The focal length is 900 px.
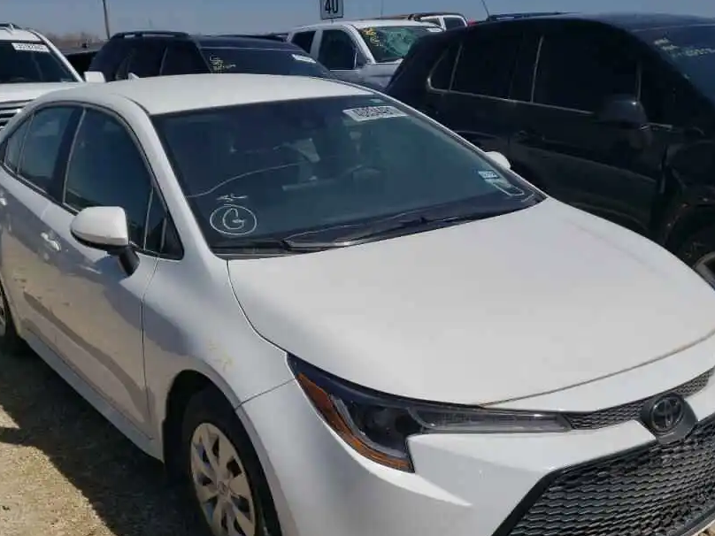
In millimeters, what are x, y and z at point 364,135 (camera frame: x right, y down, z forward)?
(27, -574, 3989)

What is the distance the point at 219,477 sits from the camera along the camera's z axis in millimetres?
3012

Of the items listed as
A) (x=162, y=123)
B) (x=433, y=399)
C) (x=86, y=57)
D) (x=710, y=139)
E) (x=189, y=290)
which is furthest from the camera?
(x=86, y=57)

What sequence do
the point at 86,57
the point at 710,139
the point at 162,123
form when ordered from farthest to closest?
the point at 86,57
the point at 710,139
the point at 162,123

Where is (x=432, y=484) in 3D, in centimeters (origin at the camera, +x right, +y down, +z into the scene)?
(20, 59, 245)

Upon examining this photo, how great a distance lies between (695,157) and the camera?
510cm

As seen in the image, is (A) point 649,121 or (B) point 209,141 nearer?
(B) point 209,141

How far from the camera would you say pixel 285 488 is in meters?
2.64

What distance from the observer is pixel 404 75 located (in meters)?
7.23

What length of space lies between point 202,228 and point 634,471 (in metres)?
1.68

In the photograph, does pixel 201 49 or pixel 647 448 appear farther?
pixel 201 49

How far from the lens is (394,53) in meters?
13.7

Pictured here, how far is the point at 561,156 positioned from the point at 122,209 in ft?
10.6

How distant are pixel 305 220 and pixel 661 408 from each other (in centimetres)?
145

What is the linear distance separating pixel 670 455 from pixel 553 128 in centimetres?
354

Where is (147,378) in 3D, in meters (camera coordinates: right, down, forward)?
(-0.79, 0.41, 3.33)

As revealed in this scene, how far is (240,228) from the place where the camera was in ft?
10.9

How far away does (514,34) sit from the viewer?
6440 mm

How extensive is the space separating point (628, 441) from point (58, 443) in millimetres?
2826

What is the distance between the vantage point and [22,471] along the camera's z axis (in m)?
4.05

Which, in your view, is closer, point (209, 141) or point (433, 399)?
point (433, 399)

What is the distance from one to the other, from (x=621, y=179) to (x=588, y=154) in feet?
0.98

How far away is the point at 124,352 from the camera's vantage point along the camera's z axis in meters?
3.50
